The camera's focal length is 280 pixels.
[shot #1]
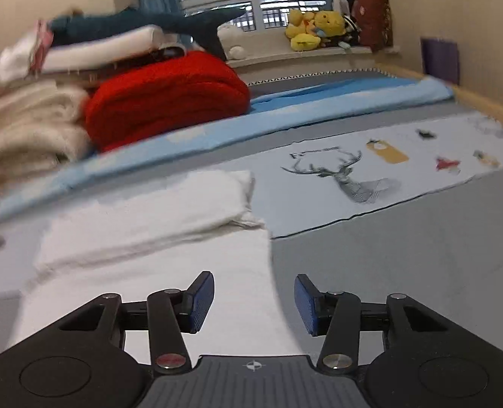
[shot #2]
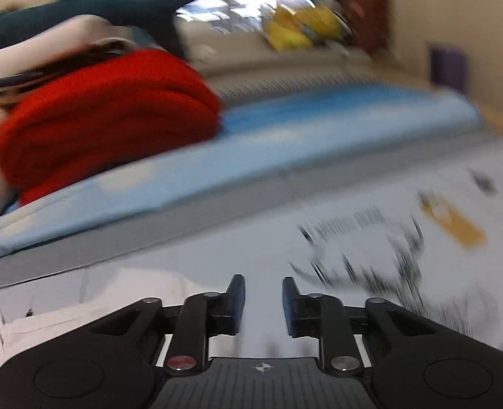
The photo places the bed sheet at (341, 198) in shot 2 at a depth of 41 cm.
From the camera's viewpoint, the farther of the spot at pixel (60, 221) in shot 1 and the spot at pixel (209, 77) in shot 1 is the spot at pixel (209, 77) in shot 1.
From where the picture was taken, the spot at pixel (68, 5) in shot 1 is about 91 cm away.
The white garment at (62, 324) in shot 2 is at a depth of 26 cm.
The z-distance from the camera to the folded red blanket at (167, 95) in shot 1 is 82 cm.
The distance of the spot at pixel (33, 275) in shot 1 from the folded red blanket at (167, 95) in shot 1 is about 64 cm.
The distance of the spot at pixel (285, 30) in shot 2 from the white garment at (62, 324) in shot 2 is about 129 cm.
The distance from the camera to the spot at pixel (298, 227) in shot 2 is 37 cm.
